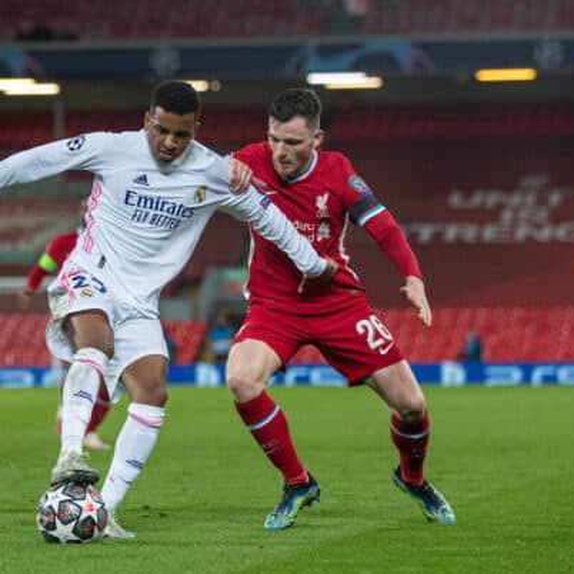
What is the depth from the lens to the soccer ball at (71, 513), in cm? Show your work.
Opposite edges: (35, 515), (107, 515)
True span across the view: about 29.7 cm
Span in the image = 107 - 35 = 72 px
Focal length: about 3370 px
Depth = focal length * true span / span in the image = 3370 * 29.7 / 72 = 1390.1 cm
